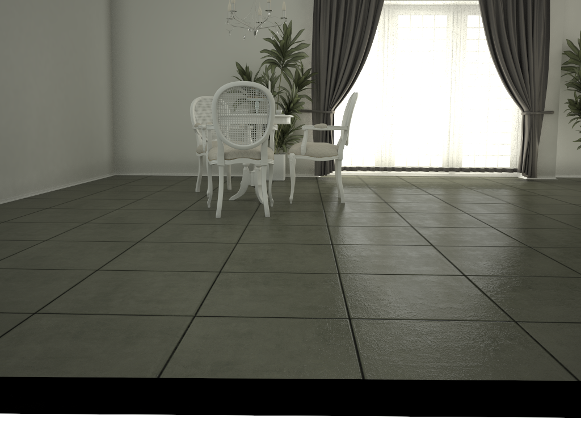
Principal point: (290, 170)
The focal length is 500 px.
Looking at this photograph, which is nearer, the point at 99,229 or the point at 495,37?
the point at 99,229

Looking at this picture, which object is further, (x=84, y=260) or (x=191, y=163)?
(x=191, y=163)

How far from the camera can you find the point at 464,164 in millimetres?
7147

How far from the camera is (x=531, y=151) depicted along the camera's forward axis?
683 cm

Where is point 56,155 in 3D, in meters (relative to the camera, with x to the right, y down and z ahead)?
(-2.64, -0.17, 5.65)

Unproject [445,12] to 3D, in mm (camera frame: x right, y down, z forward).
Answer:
(2152, -2203, 6971)

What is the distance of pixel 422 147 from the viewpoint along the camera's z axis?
23.6 ft

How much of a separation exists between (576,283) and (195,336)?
177 cm

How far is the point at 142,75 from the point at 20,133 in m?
2.57

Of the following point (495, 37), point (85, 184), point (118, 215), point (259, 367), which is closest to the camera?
point (259, 367)

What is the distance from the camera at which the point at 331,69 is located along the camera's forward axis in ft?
22.6

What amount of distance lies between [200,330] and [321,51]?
563cm

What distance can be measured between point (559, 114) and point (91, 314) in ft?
24.3

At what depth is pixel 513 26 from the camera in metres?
6.84

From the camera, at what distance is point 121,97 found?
7276 mm

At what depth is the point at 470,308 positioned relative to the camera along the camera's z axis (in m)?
2.00

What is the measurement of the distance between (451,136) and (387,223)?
12.6 ft

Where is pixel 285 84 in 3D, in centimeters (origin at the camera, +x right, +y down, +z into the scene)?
(-8, -124, 719)

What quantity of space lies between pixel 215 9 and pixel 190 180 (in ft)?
8.17

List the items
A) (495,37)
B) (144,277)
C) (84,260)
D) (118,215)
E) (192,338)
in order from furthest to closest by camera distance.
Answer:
(495,37) > (118,215) > (84,260) > (144,277) > (192,338)

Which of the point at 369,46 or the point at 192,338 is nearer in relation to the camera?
the point at 192,338

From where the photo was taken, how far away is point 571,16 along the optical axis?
7.29 m

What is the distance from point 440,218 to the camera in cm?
400
